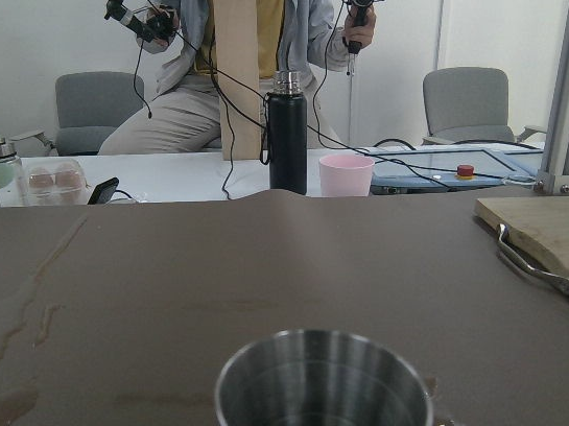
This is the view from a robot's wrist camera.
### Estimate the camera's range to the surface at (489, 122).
2168 mm

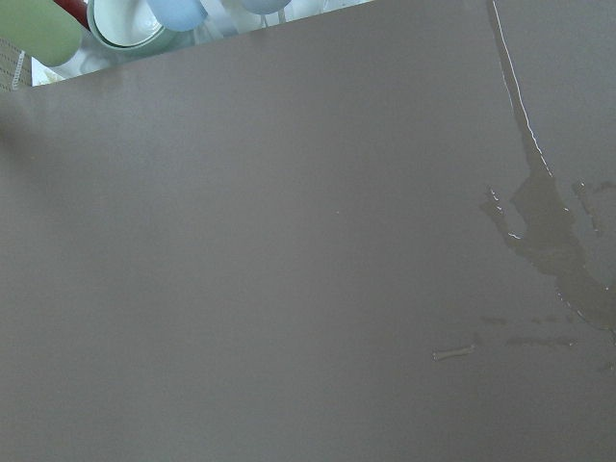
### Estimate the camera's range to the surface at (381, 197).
445 mm

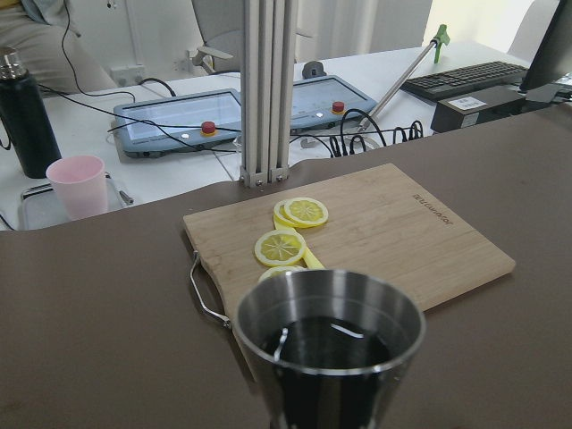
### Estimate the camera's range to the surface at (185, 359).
387 mm

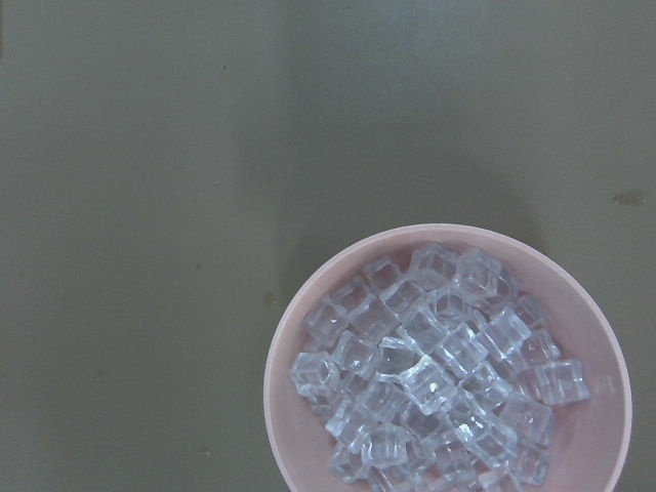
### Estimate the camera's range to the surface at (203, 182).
391 mm

